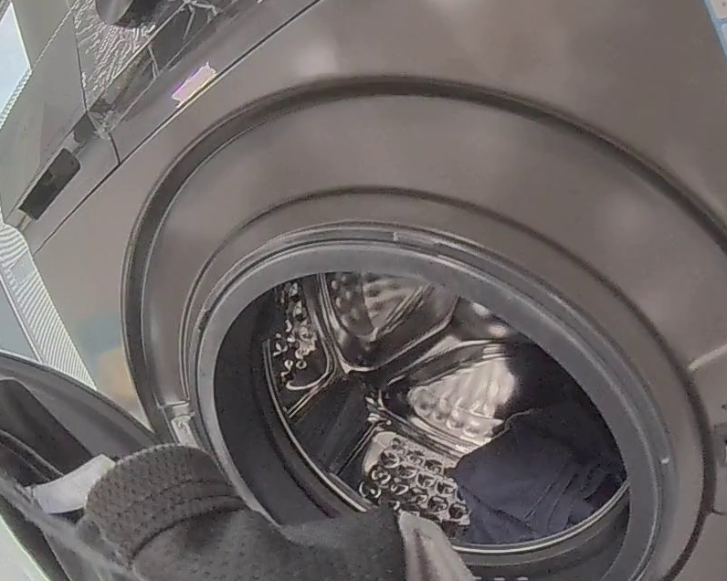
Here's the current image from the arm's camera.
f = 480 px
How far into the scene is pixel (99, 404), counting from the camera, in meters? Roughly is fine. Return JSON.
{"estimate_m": 0.35}
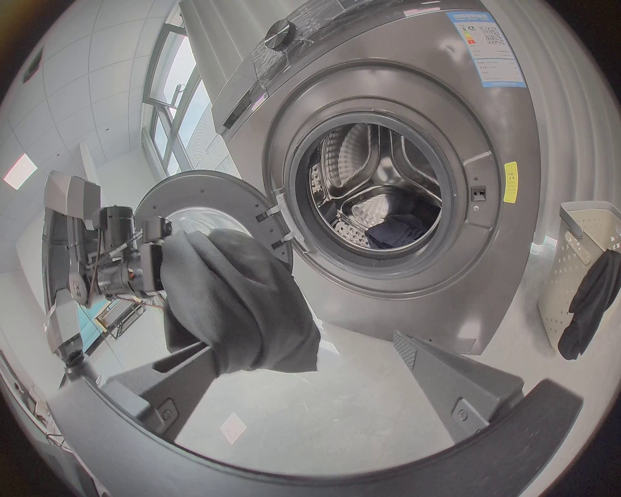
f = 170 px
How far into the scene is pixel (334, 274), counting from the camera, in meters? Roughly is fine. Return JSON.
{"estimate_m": 0.45}
